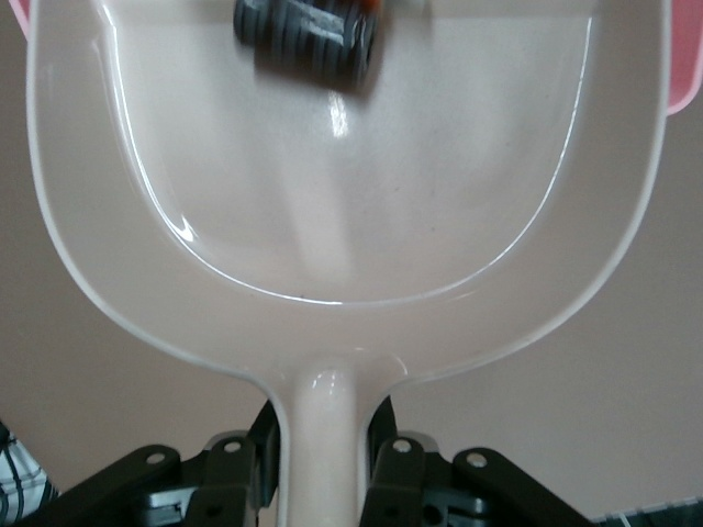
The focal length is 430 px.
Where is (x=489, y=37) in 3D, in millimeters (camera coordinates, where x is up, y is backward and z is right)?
(106, -195, 62)

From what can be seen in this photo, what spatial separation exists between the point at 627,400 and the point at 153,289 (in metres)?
0.483

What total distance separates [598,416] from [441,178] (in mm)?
394

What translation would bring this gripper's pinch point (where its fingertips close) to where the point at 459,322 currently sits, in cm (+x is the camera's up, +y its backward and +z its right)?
(4.0, -1.1, 5.3)

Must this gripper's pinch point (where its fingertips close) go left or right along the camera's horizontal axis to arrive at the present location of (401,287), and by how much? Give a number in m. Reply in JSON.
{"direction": "right", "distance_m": 0.032}

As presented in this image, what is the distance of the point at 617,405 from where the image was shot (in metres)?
0.451

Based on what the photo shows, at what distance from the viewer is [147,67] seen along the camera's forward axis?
19.7 cm

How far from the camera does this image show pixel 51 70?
16.6 centimetres

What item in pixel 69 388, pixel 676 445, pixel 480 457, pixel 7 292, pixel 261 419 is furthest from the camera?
pixel 676 445

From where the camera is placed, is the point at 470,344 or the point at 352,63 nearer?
the point at 470,344

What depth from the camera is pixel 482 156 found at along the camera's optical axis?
20.1cm

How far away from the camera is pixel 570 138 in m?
0.196

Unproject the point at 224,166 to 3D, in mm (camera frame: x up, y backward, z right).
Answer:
(49, -203, -62)

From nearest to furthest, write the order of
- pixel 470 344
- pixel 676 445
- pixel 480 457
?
pixel 480 457 < pixel 470 344 < pixel 676 445

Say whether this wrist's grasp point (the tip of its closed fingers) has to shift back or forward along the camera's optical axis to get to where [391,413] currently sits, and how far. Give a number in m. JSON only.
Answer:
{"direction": "back", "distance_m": 0.023}

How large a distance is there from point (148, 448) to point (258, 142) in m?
0.141

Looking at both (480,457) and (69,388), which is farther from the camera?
(69,388)

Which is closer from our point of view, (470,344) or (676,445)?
(470,344)

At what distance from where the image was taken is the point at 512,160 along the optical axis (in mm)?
201

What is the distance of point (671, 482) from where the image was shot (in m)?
0.512

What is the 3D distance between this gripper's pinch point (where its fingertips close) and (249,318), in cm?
5.5

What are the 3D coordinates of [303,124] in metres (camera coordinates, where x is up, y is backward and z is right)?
(0.068, -0.202, -0.024)

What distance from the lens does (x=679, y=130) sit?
0.327 m

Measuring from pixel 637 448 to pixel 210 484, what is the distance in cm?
54.9

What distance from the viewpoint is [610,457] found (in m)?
0.485

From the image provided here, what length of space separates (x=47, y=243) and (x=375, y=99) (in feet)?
0.959
